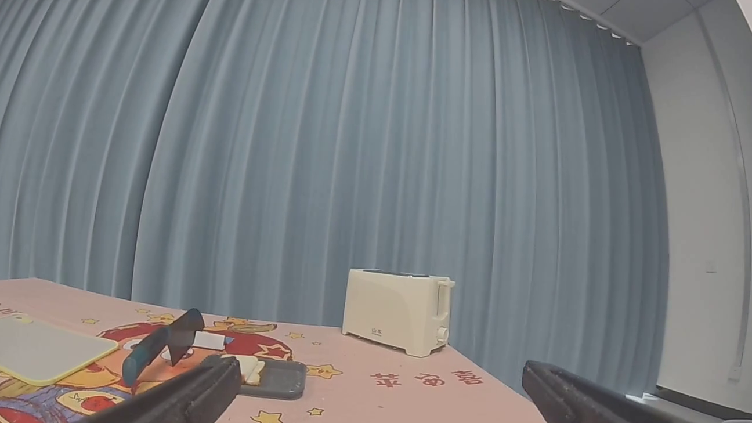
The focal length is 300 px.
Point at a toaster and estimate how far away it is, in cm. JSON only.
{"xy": [401, 310], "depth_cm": 60.7}
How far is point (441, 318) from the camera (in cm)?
61.7
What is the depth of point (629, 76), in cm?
182.1
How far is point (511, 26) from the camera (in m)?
1.622
